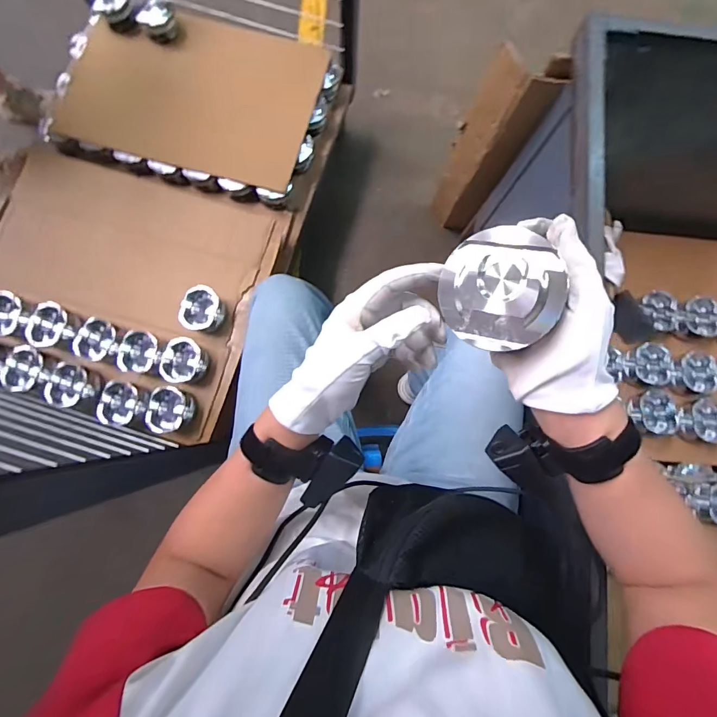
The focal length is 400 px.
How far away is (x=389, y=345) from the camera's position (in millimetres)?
289

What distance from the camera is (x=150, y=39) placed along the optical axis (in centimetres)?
94.7

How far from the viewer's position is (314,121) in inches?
37.22

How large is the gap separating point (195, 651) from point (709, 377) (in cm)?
99.1

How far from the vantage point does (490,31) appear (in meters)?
1.215

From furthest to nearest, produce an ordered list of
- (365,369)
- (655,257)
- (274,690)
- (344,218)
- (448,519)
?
(344,218)
(655,257)
(448,519)
(365,369)
(274,690)

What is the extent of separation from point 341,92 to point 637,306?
85.0cm

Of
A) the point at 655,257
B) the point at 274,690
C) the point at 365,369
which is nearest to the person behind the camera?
the point at 274,690

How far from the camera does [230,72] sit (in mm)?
1036

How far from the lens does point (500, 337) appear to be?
281 mm

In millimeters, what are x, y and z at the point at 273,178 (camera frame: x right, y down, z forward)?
(-254, -535, 1203)

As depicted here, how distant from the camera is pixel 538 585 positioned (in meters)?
0.369

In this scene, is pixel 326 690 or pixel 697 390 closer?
pixel 326 690

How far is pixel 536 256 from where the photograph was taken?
10.54 inches

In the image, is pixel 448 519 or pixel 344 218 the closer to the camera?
pixel 448 519

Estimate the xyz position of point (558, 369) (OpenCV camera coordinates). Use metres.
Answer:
(0.139, 0.008, 0.280)

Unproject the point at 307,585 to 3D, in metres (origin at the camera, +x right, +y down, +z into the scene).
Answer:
(-0.034, 0.151, 0.269)

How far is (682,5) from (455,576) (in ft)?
6.058

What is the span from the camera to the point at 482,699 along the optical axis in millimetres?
216

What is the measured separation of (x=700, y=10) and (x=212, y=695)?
6.576 feet

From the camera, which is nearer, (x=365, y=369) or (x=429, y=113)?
(x=365, y=369)

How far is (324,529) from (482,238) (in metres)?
0.315

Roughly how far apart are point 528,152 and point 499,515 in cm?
60.5
